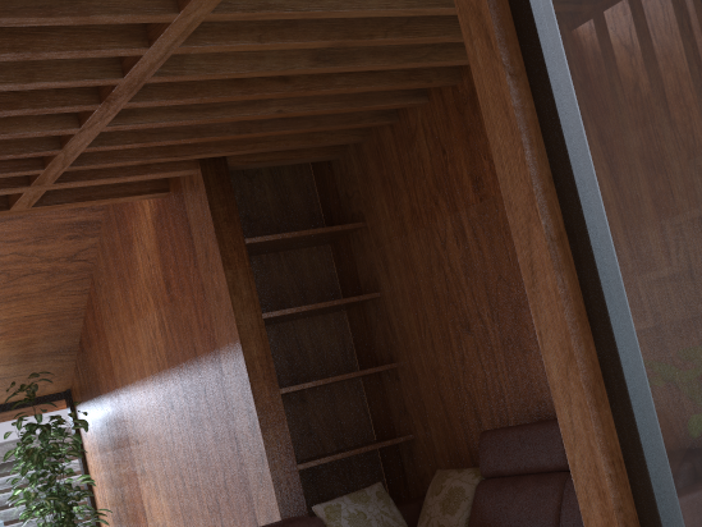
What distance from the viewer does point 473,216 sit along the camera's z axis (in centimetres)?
515

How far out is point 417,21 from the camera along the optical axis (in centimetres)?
431

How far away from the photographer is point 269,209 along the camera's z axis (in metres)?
6.19

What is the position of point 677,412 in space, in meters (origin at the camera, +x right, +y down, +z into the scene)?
(0.61, 0.28, 2.07)

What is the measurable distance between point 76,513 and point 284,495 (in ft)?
9.18

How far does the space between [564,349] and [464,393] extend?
324 centimetres

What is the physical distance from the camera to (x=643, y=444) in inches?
83.8

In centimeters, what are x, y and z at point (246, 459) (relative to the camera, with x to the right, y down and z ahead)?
(-52, 97, 563)

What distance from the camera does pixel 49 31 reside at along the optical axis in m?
3.62

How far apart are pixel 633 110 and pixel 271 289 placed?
4159mm

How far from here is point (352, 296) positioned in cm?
619

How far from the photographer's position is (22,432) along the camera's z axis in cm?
736

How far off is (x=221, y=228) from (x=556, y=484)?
212 centimetres

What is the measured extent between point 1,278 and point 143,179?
5.93ft

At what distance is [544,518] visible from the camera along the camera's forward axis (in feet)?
14.5

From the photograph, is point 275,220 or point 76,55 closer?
point 76,55

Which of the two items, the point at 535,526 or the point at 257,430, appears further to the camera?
the point at 257,430

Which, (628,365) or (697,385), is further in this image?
(628,365)

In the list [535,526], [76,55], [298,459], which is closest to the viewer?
[76,55]

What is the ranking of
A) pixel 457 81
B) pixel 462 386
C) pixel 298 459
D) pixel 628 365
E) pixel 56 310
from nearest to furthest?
pixel 628 365 < pixel 457 81 < pixel 462 386 < pixel 298 459 < pixel 56 310

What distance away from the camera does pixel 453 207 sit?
527 centimetres

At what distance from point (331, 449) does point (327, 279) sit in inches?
36.7

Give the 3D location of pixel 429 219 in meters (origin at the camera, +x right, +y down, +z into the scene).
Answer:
(0.38, -0.21, 5.45)
